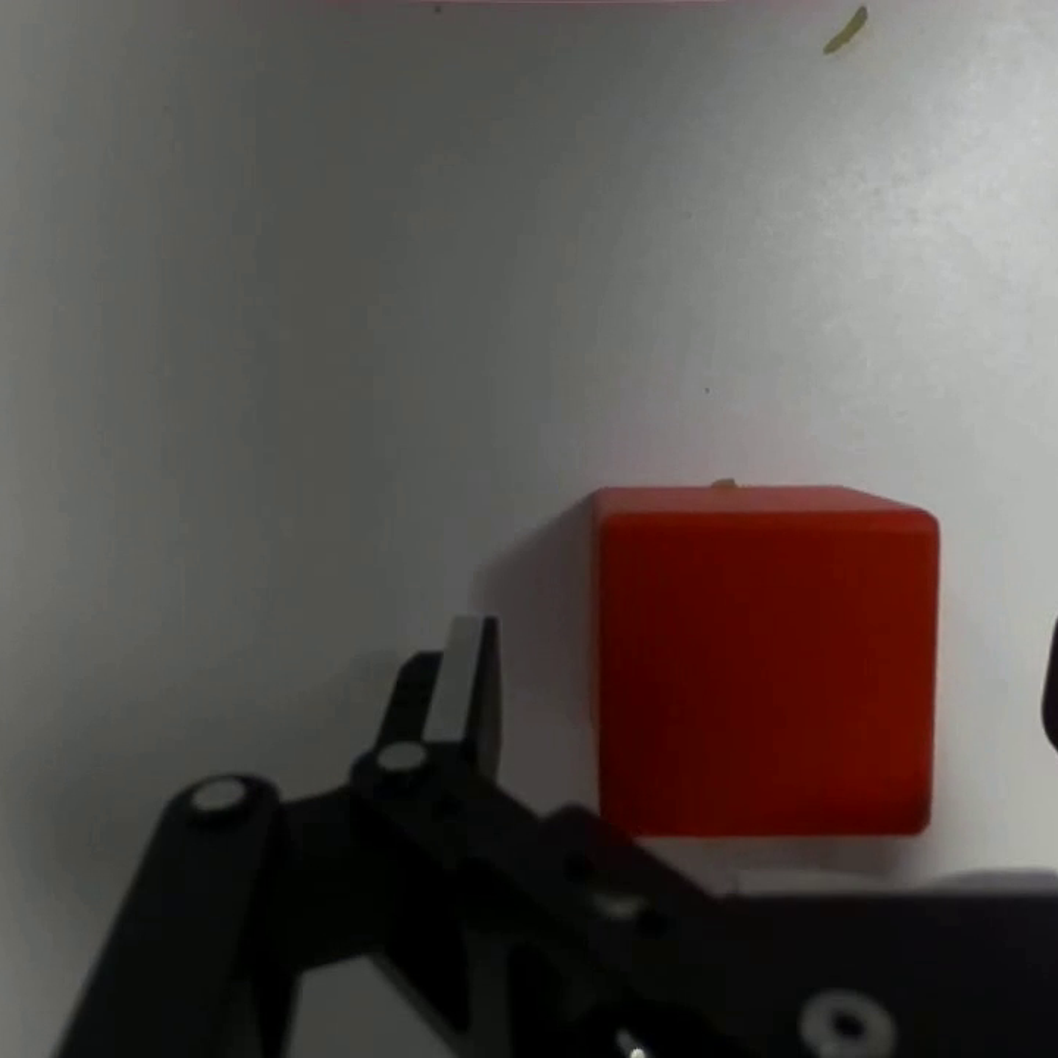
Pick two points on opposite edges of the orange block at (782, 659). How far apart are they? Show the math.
Real size ≈ 5.0 cm
Opposite edges: (592, 659), (936, 659)
Apparent size = 936 - 592 = 344 px
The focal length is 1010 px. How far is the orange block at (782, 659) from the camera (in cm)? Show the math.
Distance = focal length · real size / apparent size = 1010 · 5.0 / 344 = 14.7 cm
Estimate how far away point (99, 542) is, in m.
0.198
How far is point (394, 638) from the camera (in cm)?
20.0
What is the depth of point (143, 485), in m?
0.197
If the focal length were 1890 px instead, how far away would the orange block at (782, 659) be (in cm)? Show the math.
Distance = focal length · real size / apparent size = 1890 · 5.0 / 344 = 27.5 cm
